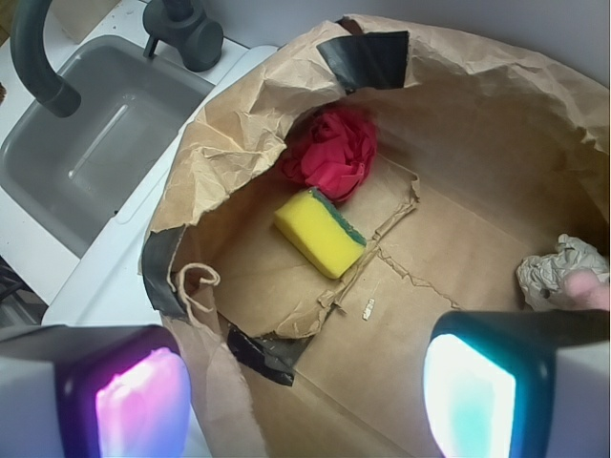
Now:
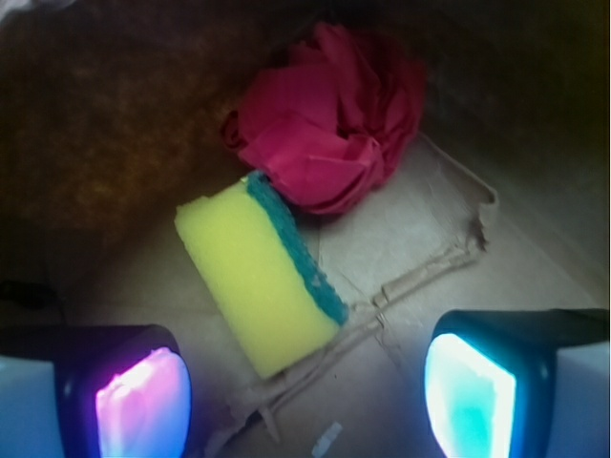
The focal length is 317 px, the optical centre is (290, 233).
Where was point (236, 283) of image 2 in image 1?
[316, 238]
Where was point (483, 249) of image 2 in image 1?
[418, 202]
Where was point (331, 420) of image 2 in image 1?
[368, 299]
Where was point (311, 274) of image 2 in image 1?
[347, 227]
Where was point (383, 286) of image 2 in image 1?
[375, 230]
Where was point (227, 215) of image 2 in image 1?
[305, 208]
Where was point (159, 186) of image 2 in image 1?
[243, 206]
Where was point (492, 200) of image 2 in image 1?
[416, 178]
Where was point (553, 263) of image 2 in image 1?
[453, 202]
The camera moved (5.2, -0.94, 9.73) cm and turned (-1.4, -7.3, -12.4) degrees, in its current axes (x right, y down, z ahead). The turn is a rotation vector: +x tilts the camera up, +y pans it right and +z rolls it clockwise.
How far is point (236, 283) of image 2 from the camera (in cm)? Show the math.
In image 1: (316, 238)
Lens distortion: small
With the camera's turn undone = (316, 238) rotated by (1.4, 7.3, 12.4) degrees = (356, 240)
Disparity in x = 356 - 236 = 120 px
Pixels from centre = 356 - 290 = 66 px
Depth = (focal length × move right - pixels from centre × move ahead) / disparity = (317 × 5.2 - 66 × 9.73) / 120 = (1648.4 - 642.18) / 120 = 1006.22 / 120 = 8.4 cm
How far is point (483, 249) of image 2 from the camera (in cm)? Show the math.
In image 1: (418, 202)
Lens distortion: small
With the camera's turn undone = (418, 202) rotated by (1.4, 7.3, 12.4) degrees = (473, 227)
Disparity in y = 227 - 249 = -22 px
Pixels from centre = 227 - 233 = -6 px
Depth = (focal length × move down - pixels from centre × move ahead) / disparity = (317 × (-0.94) - (-6) × 9.73) / (-22) = (-297.98 - (-58.38)) / (-22) = -239.6 / (-22) = 10.9 cm
